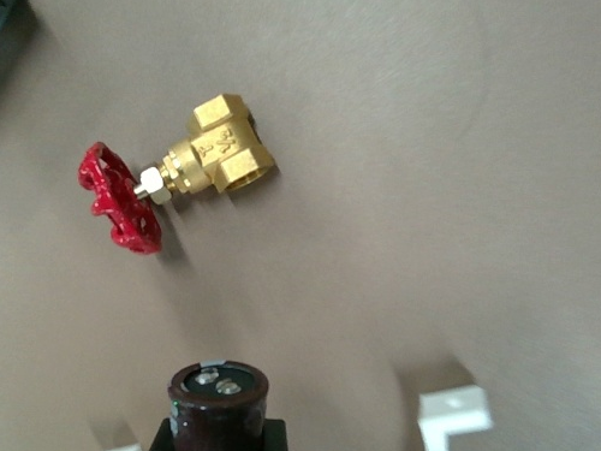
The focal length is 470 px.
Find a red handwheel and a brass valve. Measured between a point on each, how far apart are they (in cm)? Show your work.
Red handwheel: pixel (105, 173), depth: about 19.9 cm
Brass valve: pixel (221, 154), depth: about 19.0 cm
Offset in the image plane: about 5.1 cm
Depth offset = 19.9 - 19.0 = 0.9 cm
Total distance = sqrt(offset in the image plane^2 + depth offset^2) = sqrt(5.1^2 + 0.9^2) = 5.2 cm
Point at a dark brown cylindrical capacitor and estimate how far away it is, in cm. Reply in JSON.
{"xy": [219, 396], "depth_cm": 13.3}
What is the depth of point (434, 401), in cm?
19.8
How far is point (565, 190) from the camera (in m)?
0.177
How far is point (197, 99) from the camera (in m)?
0.213
